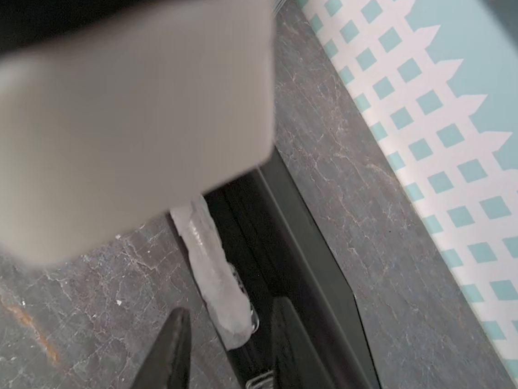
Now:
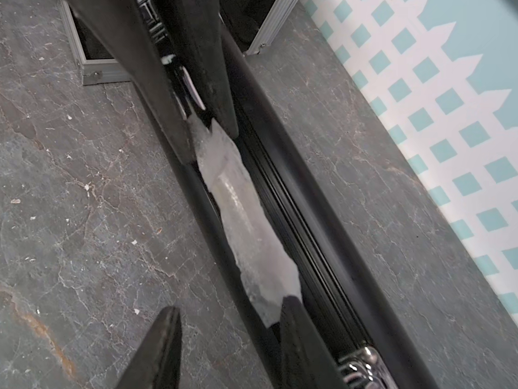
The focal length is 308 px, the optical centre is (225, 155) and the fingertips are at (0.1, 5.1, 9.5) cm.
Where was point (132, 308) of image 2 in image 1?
[114, 299]
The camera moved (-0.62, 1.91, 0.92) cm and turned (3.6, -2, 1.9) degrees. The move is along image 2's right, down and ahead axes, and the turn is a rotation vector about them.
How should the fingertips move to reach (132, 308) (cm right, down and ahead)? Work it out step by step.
Same point in image 1: (114, 299)
Lens distortion: small
Without the rotation = (114, 299) rotated by (-3.6, 2, -1.9) degrees = (128, 325)
Parallax in y = 325 - 308 = 17 px
Pixels from centre = 325 - 155 = 170 px
Depth = (focal length * move down - pixels from centre * move ahead) / parallax = (308 * 1.91 - 170 * 0.92) / 17 = (588.28 - 156.4) / 17 = 431.88 / 17 = 25.4 cm
Right of the camera ~ -7.7 cm
Down from the camera ~ 11.8 cm
Offset = (right, down, depth) - fingertips = (-7.7, 11.8, 25.4) - (0.1, 5.1, 9.5) = (-7.8, 6.7, 15.9) cm
Would the fingertips close on that exact spot? no
